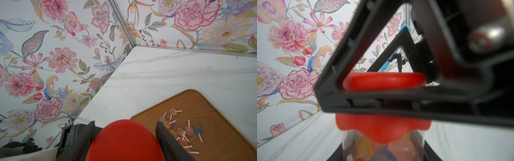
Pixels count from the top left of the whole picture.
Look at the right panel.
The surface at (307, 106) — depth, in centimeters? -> 46.1 cm.
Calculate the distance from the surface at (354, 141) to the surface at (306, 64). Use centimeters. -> 48.4 cm.
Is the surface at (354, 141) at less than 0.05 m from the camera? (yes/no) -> No.
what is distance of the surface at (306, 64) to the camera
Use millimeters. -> 410 mm.
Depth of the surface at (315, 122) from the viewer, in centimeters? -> 42.3 cm.
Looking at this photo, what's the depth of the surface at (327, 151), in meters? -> 0.319 m.
